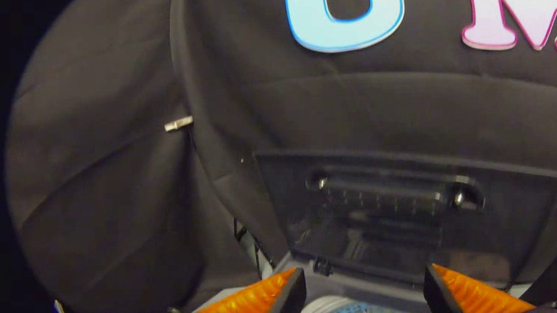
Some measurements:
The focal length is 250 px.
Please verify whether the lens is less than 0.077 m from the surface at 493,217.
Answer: no
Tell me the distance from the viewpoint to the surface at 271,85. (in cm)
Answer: 65 cm
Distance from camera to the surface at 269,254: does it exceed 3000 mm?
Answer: no
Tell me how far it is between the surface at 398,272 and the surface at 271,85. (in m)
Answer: 0.58 m
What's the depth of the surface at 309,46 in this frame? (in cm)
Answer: 53 cm
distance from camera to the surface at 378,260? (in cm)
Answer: 29 cm
